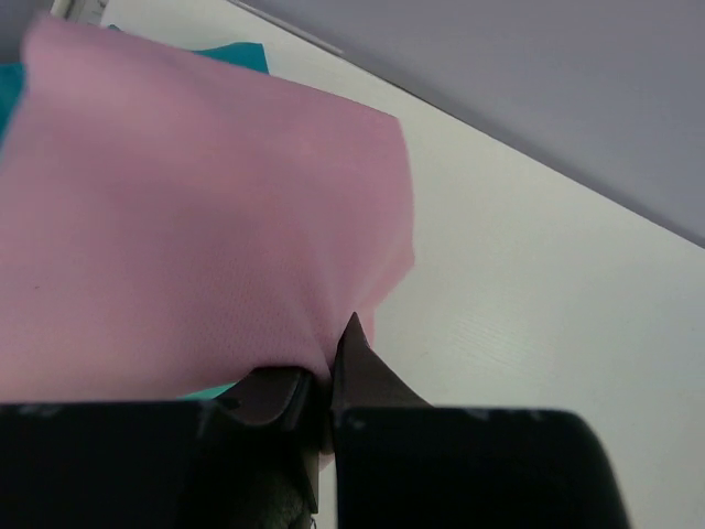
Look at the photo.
Could you check which is nearer to the camera, point 554,345 or point 643,129? Answer in JSON.
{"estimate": "point 643,129"}
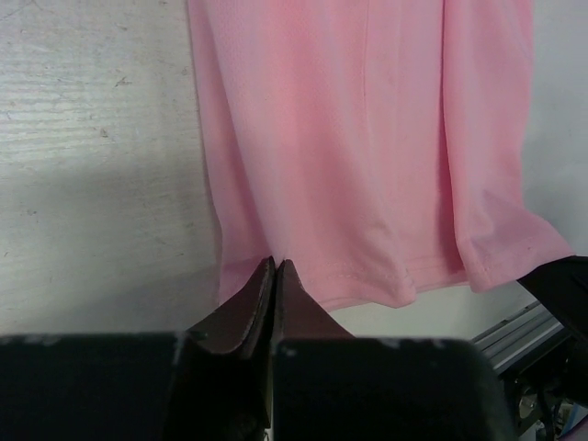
Could you check which is nearer to the camera, point 311,75 or point 448,95? Answer in JSON.
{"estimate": "point 311,75"}
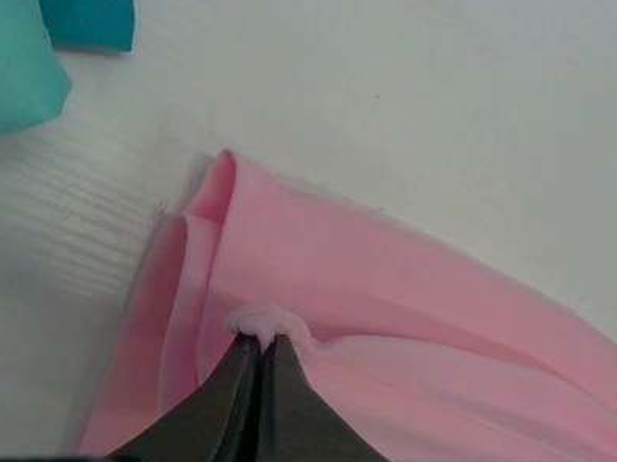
Could you check which is nearer to the camera, point 580,52 or point 78,309? Answer in JSON.
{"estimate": "point 78,309"}
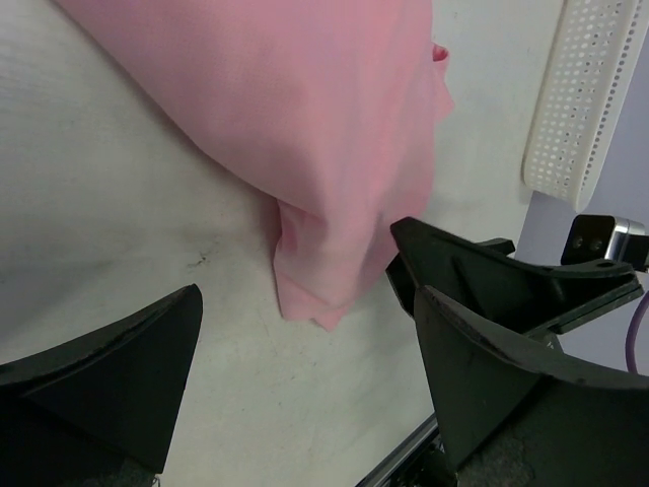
Could you check which is nearer to the camera, point 28,223 or point 406,303? Answer in JSON.
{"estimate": "point 28,223"}
